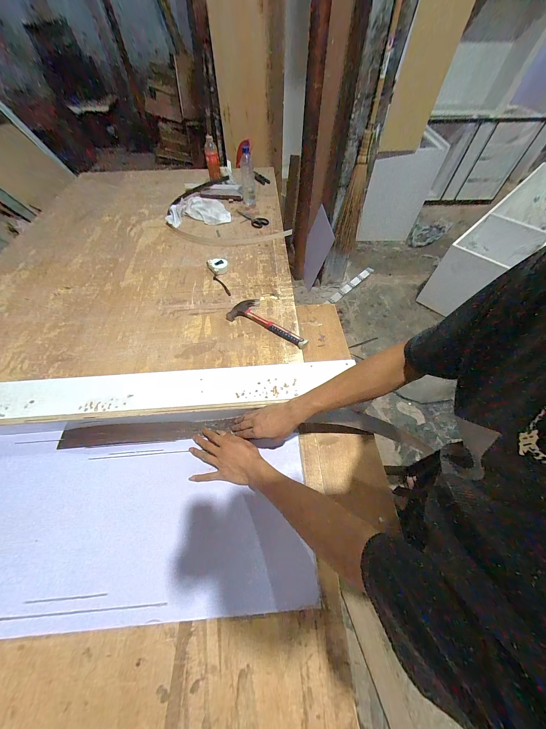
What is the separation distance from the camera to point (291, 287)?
2.919ft

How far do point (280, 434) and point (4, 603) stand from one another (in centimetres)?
55.8

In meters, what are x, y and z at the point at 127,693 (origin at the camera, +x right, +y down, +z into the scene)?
(-0.218, 0.492, 0.359)

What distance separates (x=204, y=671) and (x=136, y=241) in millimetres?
1410

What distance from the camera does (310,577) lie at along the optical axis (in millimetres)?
424

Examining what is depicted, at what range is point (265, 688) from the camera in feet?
1.172

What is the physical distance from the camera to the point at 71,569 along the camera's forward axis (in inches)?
17.49

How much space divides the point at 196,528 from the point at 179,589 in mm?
90

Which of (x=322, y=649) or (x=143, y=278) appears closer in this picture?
(x=322, y=649)

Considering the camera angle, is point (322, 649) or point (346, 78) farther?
point (346, 78)

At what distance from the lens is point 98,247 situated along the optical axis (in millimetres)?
1091

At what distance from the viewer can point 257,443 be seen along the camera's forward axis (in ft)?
1.848

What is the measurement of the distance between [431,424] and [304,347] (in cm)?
116.9

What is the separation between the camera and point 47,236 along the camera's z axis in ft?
3.830

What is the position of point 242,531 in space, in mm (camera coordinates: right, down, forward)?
(-59, 325, 466)

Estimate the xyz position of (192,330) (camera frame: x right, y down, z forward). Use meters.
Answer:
(-0.263, -0.112, 0.782)

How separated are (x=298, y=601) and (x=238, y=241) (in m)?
1.181

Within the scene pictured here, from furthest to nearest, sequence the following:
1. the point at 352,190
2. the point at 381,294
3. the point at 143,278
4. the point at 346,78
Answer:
the point at 381,294 → the point at 352,190 → the point at 346,78 → the point at 143,278

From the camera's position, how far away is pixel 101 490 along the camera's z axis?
0.525 metres

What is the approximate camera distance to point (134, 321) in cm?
81.4

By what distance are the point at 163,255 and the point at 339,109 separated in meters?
1.212

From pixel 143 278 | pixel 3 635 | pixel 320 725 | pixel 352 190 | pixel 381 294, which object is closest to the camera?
pixel 320 725

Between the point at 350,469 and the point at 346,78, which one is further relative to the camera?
the point at 346,78
